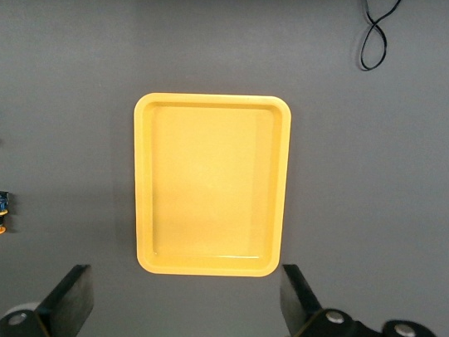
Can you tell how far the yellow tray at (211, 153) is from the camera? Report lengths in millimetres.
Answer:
579 mm
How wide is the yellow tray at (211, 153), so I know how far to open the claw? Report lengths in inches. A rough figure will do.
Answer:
10 in
